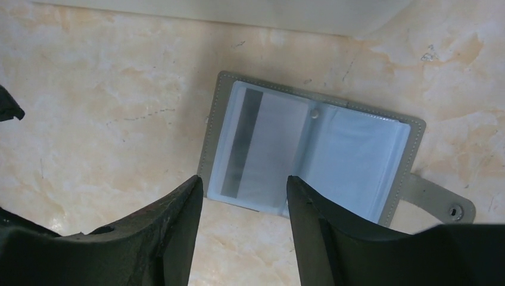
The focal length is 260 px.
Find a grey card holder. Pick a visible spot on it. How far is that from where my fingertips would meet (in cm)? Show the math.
Where the fingertips would meet: pixel (245, 180), depth: about 14.9 cm
Grey card holder: pixel (284, 130), depth: about 20.4 cm
Ahead = object depth - fingertip depth = 20.4 - 14.9 = 5.5 cm
Right of the fingertips: about 2.9 cm
Down from the fingertips: about -3.1 cm
Straight-line distance = sqrt(ahead^2 + right^2 + down^2) = sqrt(5.5^2 + 2.9^2 + (-3.1)^2) = 6.9 cm
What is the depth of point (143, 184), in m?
0.23
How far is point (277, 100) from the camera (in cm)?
20.3
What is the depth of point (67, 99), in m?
0.23
